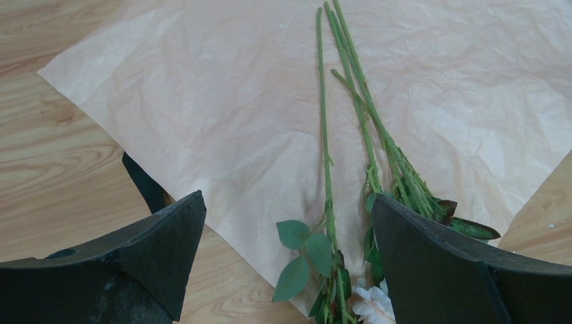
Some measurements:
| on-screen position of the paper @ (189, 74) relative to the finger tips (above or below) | Above. |
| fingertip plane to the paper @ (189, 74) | 22.0 centimetres. |
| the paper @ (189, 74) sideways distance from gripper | 12.0 centimetres left. |
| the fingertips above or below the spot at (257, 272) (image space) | Above. |
